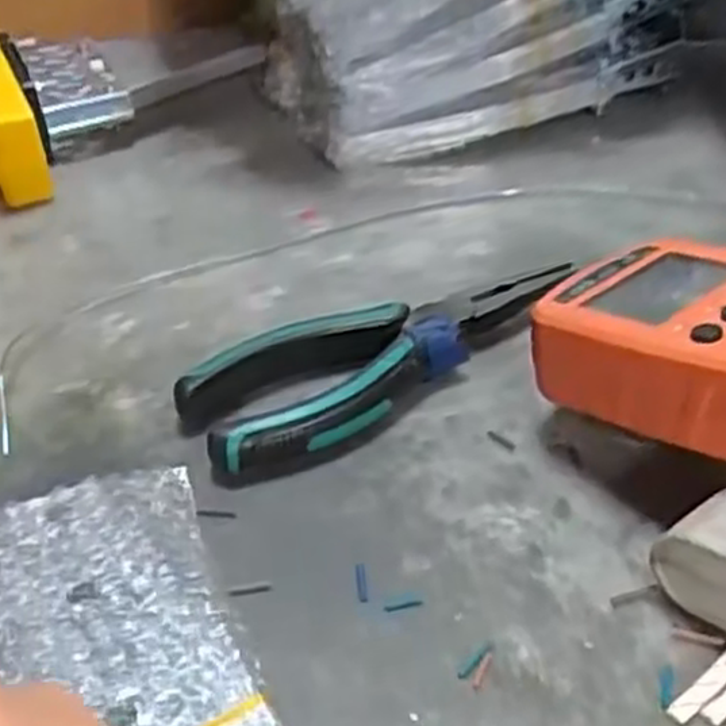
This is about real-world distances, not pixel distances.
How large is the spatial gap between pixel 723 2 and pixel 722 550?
1.152 feet

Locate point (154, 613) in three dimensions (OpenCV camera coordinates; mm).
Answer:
(-54, 65, 246)

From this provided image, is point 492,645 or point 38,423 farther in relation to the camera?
point 38,423

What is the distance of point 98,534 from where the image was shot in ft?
0.899

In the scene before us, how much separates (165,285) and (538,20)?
21.2 centimetres

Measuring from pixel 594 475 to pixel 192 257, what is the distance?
0.653 feet

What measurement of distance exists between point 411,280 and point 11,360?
0.526ft

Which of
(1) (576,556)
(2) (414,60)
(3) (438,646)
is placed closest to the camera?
(3) (438,646)

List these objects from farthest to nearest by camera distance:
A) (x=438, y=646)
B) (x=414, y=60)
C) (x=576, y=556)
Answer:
(x=414, y=60), (x=576, y=556), (x=438, y=646)

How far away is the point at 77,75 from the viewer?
52.5 centimetres

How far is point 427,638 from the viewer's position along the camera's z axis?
0.264 metres

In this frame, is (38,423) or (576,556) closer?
(576,556)

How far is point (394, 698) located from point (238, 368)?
0.452ft

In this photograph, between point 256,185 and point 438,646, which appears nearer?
point 438,646

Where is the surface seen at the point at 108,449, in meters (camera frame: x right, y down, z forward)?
(-0.087, 0.030, 0.330)

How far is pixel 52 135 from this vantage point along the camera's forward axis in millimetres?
503

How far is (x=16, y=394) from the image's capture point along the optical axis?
356mm

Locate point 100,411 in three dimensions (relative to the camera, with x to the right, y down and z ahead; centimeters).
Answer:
(-9.4, 1.8, 34.7)

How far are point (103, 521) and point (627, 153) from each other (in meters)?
0.329

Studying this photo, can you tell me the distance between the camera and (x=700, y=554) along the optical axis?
0.259 metres

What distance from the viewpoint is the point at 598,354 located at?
0.295m

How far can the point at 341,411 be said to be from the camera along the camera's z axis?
12.64 inches

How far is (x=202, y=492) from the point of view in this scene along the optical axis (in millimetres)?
310
